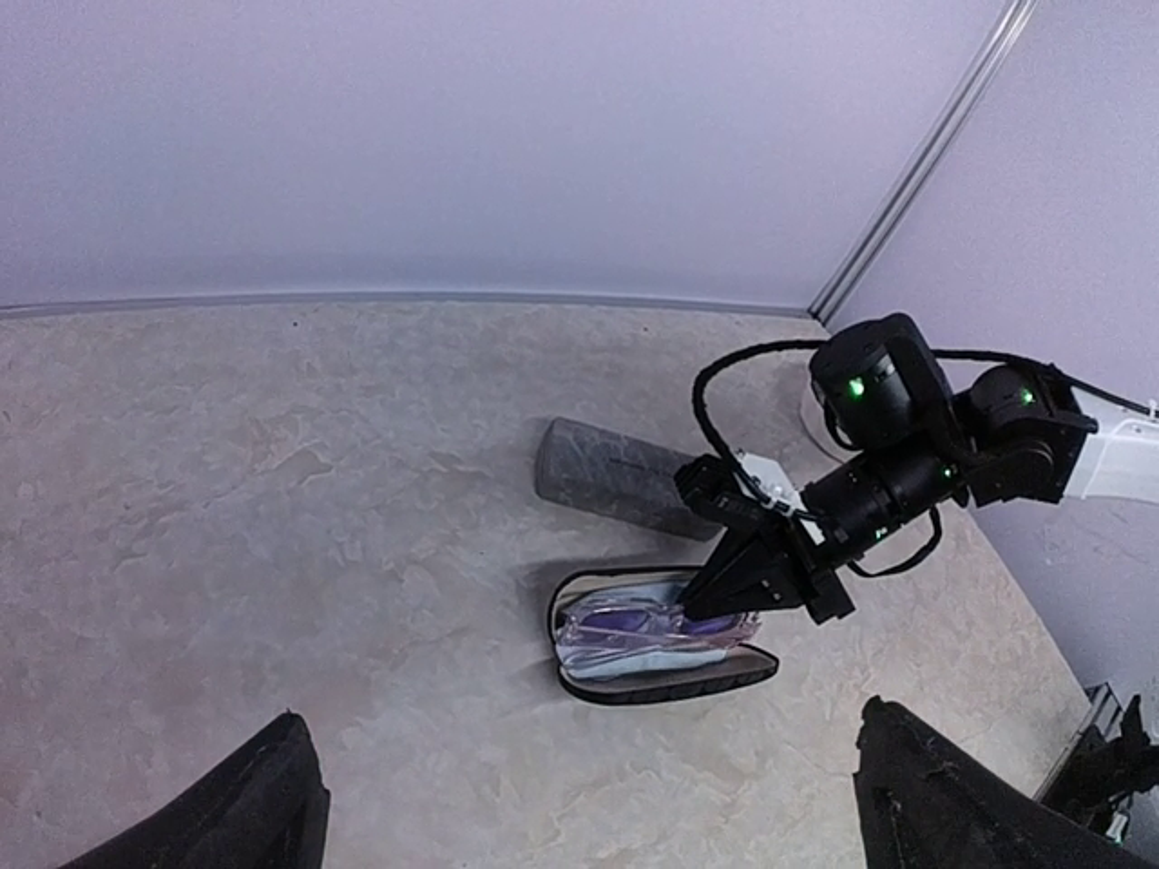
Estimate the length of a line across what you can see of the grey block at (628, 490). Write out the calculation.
Real span: about 6.9 cm
Opposite edges: (621, 519), (642, 442)
Apparent span = sqrt((642 - 621)^2 + (519 - 442)^2) = 80 px
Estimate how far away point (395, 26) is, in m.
0.426
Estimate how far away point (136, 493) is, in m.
0.366
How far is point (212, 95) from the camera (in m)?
0.397
